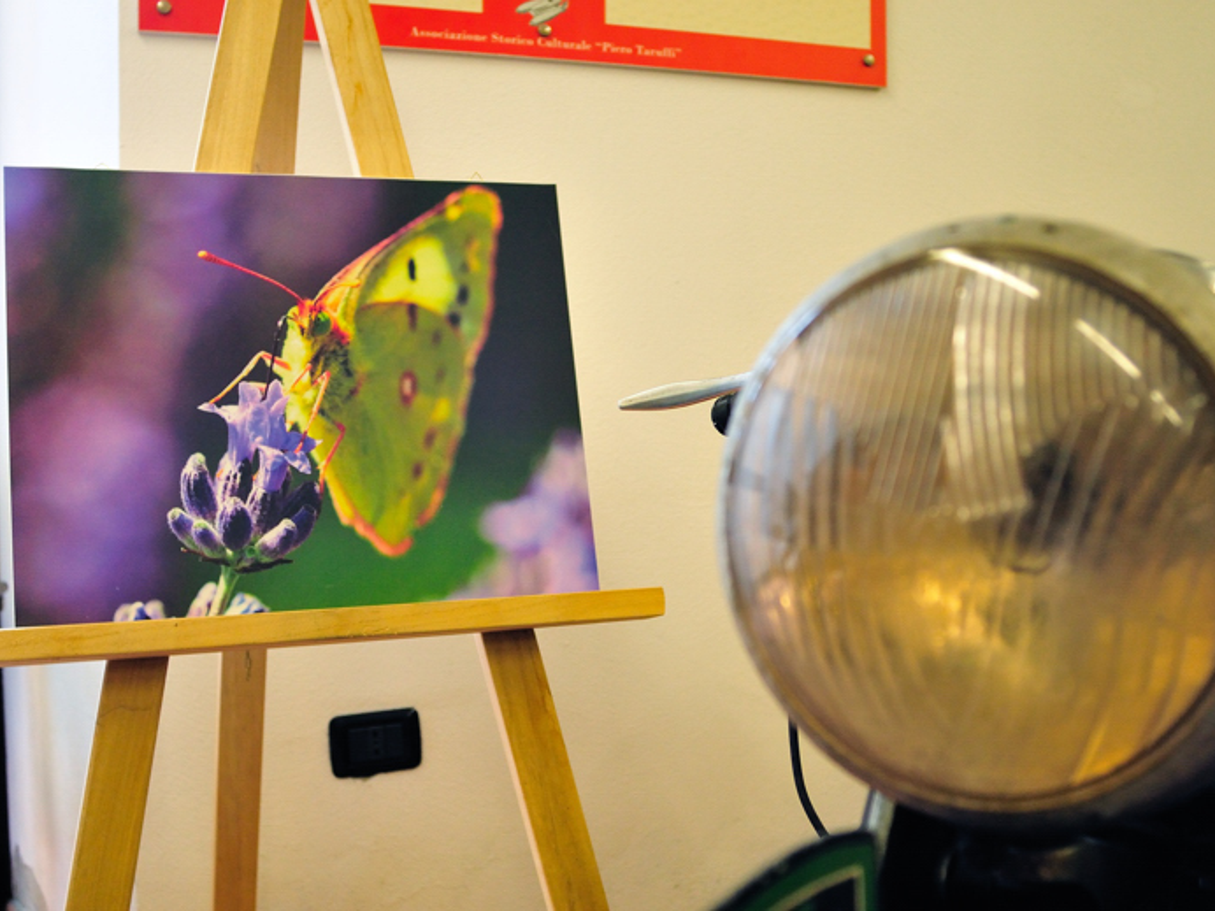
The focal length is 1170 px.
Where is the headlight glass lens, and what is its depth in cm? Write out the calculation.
Position in the image: (985, 527)
Endpoints: (927, 253), (1043, 796)
Apparent span = sqrt((1043 - 927)**2 + (796 - 253)**2) = 555 px
Physical span ~ 17.7 cm
Distance = focal length * physical span / apparent span = 1170 * 17.7 / 555 = 37.3 cm
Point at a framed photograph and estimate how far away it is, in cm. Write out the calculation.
Position in the image: (288, 395)
Endpoints: (9, 380), (578, 411)
Apparent span = sqrt((578 - 9)**2 + (411 - 380)**2) = 570 px
Physical span ~ 40.2 cm
Distance = focal length * physical span / apparent span = 1170 * 40.2 / 570 = 82.5 cm
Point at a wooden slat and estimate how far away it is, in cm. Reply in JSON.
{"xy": [294, 625], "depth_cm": 72.0}
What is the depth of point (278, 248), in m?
0.850
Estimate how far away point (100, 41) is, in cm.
107.6
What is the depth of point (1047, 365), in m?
0.372
